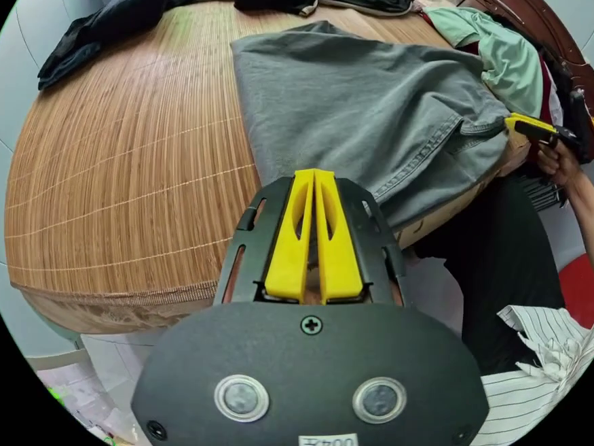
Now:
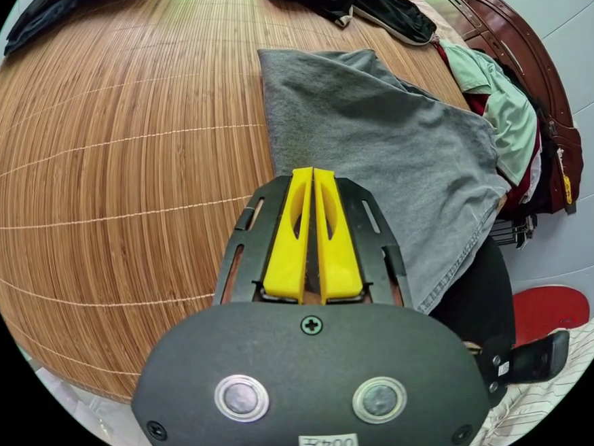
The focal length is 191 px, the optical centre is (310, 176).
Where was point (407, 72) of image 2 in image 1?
[376, 36]
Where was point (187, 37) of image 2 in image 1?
[186, 50]
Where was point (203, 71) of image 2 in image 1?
[197, 65]
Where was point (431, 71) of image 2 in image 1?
[410, 32]
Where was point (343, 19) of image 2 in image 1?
[305, 9]
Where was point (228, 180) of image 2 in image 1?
[208, 116]
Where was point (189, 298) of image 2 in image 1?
[173, 188]
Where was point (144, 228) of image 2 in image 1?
[155, 150]
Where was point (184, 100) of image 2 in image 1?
[185, 83]
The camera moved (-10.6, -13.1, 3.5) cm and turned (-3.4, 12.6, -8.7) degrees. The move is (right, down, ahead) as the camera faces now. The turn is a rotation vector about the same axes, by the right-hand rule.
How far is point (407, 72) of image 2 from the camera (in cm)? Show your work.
Same point in image 1: (376, 36)
Lens distortion: too large to triangulate
Depth by eye ≈ 42.0 cm
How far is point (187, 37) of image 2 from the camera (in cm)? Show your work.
Same point in image 1: (186, 50)
Lens distortion: too large to triangulate
Depth by eye ≈ 19.9 cm
